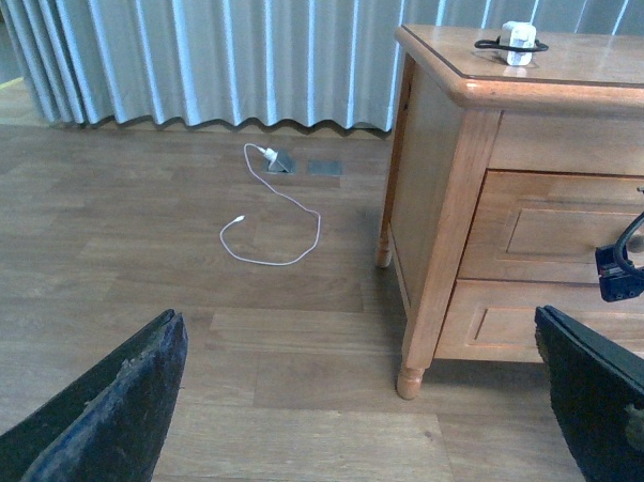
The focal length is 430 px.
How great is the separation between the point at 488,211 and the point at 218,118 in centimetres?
145.0

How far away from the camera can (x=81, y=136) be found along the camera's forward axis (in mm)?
1645

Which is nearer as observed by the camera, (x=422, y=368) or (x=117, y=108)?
(x=422, y=368)

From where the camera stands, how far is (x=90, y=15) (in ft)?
4.857

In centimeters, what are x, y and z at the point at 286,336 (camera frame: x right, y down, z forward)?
(-6.8, 18.1, 81.0)

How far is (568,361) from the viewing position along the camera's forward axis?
0.087 m

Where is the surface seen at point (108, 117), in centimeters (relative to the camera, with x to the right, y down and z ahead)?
(-87.6, -50.9, 172.4)

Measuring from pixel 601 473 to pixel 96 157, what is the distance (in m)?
1.669

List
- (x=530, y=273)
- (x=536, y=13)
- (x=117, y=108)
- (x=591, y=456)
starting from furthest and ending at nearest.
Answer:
(x=117, y=108) → (x=536, y=13) → (x=530, y=273) → (x=591, y=456)

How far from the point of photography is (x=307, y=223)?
3.783 ft

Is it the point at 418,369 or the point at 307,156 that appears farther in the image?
the point at 307,156

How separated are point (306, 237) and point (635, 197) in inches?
28.67

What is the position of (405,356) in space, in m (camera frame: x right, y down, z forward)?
(0.126, 0.174, 0.643)

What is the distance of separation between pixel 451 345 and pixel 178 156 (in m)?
1.218

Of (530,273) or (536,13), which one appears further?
(536,13)

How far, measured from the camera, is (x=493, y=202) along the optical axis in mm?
478

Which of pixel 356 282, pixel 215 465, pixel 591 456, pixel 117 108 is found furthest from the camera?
pixel 117 108

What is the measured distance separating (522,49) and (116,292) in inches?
33.31

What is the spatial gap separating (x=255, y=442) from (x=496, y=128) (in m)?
0.530

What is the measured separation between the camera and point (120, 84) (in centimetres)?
162.8

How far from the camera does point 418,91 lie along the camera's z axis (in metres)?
0.639

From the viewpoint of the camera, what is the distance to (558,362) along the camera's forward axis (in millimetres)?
90

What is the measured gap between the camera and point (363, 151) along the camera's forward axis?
1608 millimetres
